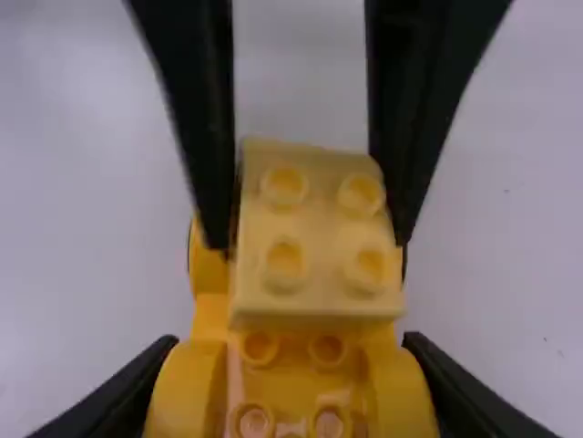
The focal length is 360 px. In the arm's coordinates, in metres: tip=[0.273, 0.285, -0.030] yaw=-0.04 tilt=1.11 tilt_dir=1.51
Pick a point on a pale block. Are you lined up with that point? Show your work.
Pale block: pixel (315, 232)
Where the gripper would land if lowered vertically: (295, 354)
Gap right in the image ~ 0.003 m
Gap up in the image ~ 0.015 m
Image right, in the arm's axes = (cos(yaw), sin(yaw)) = (cos(-0.04), sin(-0.04)) = (0.999, -0.040)
Image up, in the arm's axes = (-sin(yaw), cos(yaw)) = (0.040, 0.999)
Move = gap right * image right + gap up * image up = 0.003 * (0.999, -0.040) + 0.015 * (0.040, 0.999) = (0.004, 0.015) m
Target = tip + move = (0.273, 0.285) + (0.004, 0.015) = (0.277, 0.300) m
Length of the move = sqrt(0.004**2 + 0.015**2) = 0.016 m
Lined up (within 0.02 m)? 0.016 < 0.02, so yes
